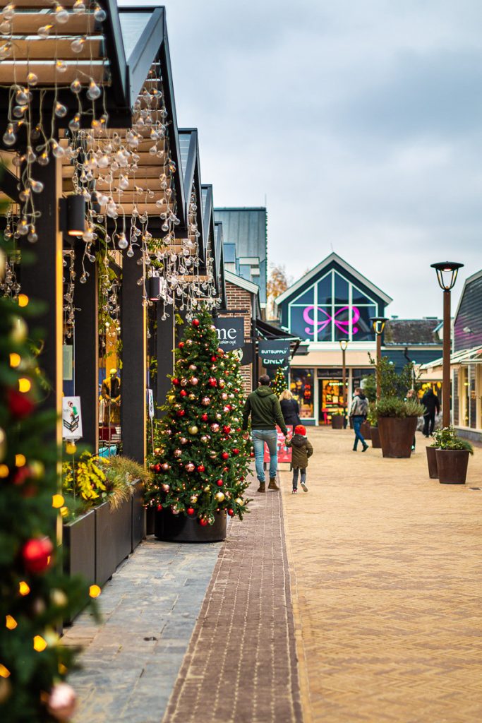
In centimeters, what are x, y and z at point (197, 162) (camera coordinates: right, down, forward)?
(-56, -258, 1116)

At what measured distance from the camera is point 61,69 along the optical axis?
15.4 feet

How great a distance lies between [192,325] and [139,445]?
143cm

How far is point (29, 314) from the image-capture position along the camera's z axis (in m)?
1.93

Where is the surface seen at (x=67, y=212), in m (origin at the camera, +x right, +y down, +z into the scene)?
(-1.09, -0.93, 5.39)

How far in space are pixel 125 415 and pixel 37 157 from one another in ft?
13.9

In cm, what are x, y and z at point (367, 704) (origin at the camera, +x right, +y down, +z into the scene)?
(63, 172, 430)

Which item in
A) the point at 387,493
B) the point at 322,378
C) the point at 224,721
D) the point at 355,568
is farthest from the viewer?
the point at 322,378

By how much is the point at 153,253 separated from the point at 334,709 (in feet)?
23.5

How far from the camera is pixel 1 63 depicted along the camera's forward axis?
497 cm

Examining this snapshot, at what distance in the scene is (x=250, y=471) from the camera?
371 inches

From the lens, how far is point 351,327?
41.3m

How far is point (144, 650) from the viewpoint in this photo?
16.7 ft

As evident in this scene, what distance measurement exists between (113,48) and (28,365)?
3.66 m

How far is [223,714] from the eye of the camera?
4070 mm

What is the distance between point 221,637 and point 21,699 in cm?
385

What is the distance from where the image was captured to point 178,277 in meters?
12.5

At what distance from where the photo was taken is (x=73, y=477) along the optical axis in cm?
644

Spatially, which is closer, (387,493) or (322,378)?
(387,493)

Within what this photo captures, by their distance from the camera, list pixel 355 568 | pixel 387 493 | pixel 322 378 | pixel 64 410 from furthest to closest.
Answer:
1. pixel 322 378
2. pixel 387 493
3. pixel 355 568
4. pixel 64 410

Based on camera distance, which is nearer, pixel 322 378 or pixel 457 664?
pixel 457 664

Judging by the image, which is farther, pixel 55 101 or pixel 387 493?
pixel 387 493

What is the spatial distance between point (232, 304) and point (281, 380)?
3329 mm
